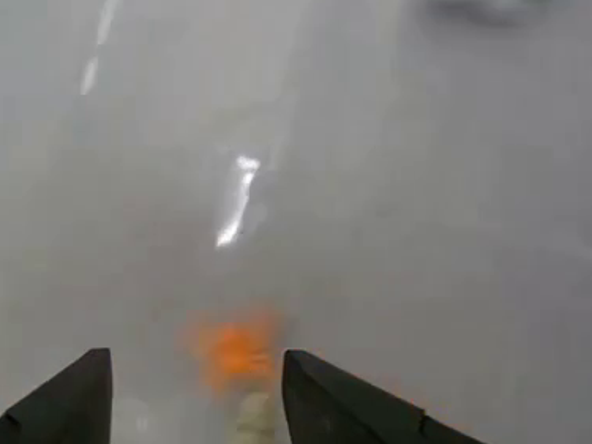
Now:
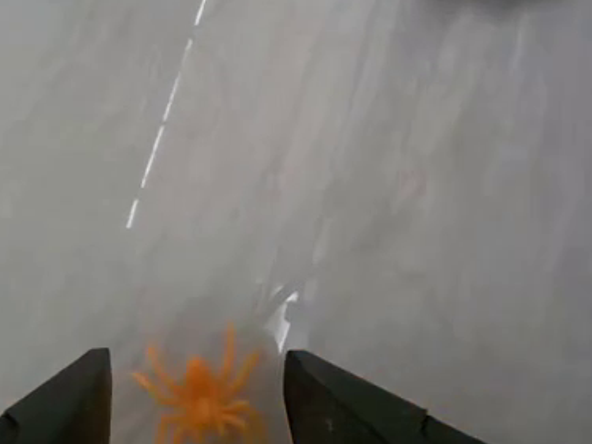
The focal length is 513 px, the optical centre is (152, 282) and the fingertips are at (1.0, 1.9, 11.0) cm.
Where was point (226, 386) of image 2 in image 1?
[252, 343]
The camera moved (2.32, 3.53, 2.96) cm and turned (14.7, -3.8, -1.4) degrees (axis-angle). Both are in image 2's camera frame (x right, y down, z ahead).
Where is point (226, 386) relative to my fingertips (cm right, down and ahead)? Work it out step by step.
In image 1: (252, 343)
Lens distortion: small
Without the rotation = (252, 343) rotated by (-14.7, 3.8, 1.4) degrees = (293, 489)
Shift in y = 489 − 386 = 103 px
Pixels from centre = 489 − 282 = 207 px
Depth = (focal length × move down − pixels from centre × move ahead) ÷ shift = (513 × 3.53 − 207 × 2.96) ÷ 103 = (1810.89 − 612.72) ÷ 103 = 1198.17 ÷ 103 = 11.6 cm
Right of the camera = (x − centre x) × depth ÷ focal length = (226 − 152) × 11.6 ÷ 513 = 1.7 cm
Down from the camera = (y − centre y) × depth ÷ focal length = (386 − 282) × 11.6 ÷ 513 = 2.4 cm
Offset = (right, down, depth) − fingertips = (1.7, 2.4, 11.6) − (1.0, 1.9, 11.0) = (0.7, 0.5, 0.6) cm
Between the fingers? maybe
